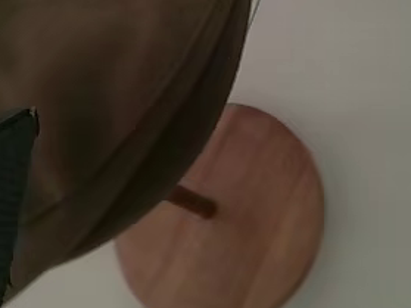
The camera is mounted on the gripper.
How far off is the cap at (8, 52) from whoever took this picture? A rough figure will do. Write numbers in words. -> thirteen centimetres
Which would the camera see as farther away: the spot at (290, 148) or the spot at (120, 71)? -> the spot at (290, 148)
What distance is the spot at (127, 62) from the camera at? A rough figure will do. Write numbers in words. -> thirteen centimetres
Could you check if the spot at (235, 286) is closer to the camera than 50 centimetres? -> yes
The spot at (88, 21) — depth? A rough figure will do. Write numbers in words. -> thirteen centimetres
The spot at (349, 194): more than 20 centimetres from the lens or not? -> yes
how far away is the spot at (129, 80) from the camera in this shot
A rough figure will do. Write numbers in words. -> thirteen centimetres
